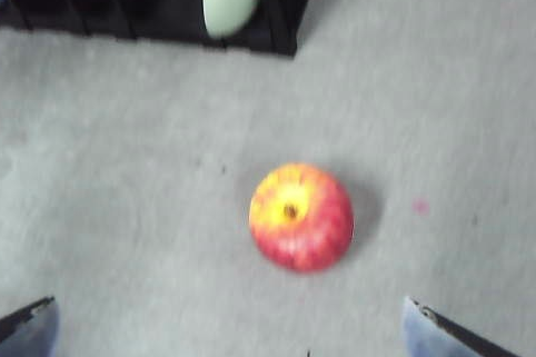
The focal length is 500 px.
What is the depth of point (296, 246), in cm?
32.2
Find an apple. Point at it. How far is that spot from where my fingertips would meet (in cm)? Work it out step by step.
Where the fingertips would meet: pixel (242, 310), depth: about 13.4 cm
Apple: pixel (301, 220), depth: about 32.5 cm
Ahead = object depth - fingertip depth = 32.5 - 13.4 = 19.1 cm
Right of the fingertips: about 3.9 cm
Down from the fingertips: about -2.2 cm
Total distance = sqrt(ahead^2 + right^2 + down^2) = sqrt(19.1^2 + 3.9^2 + (-2.2)^2) = 19.6 cm
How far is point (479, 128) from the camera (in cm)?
37.7
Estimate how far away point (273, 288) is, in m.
0.375
